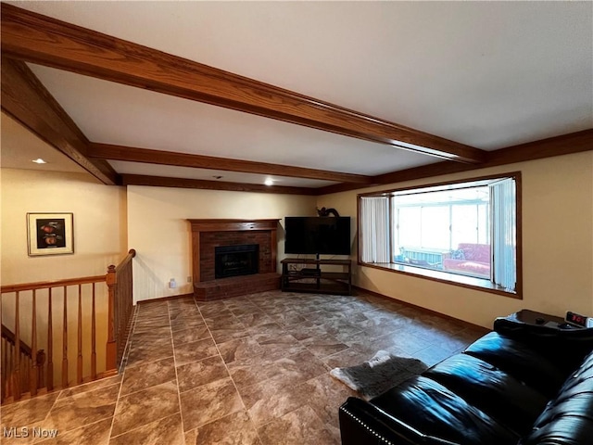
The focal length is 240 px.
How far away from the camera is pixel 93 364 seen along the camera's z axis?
7.52 feet

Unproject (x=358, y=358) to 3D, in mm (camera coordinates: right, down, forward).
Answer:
(665, 1465, 2613)

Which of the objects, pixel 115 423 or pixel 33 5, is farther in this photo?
pixel 115 423

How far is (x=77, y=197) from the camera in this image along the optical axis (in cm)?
411

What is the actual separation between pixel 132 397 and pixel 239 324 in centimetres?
155

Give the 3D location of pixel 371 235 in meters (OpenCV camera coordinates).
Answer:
(1.55, 0.28, 5.05)

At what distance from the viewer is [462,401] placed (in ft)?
4.50

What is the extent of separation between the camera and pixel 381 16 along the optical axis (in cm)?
102

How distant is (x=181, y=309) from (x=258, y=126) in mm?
3447

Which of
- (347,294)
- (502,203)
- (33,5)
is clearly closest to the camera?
(33,5)

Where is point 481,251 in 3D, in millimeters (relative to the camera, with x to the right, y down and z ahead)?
(3134, 495, 4105)

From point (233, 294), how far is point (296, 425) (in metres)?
3.32

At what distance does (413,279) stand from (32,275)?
244 inches

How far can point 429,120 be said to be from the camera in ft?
7.01

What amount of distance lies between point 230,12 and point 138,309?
465 centimetres

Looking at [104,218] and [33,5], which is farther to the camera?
[104,218]

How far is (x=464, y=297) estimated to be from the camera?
3.46 meters

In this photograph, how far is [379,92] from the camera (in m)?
1.64

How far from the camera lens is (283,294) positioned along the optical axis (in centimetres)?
496

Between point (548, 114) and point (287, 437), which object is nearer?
point (287, 437)

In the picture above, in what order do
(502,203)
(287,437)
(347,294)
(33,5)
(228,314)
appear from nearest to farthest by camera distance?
(33,5) → (287,437) → (502,203) → (228,314) → (347,294)

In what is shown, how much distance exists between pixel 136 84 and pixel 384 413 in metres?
2.00

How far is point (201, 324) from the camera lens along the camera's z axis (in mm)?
3541
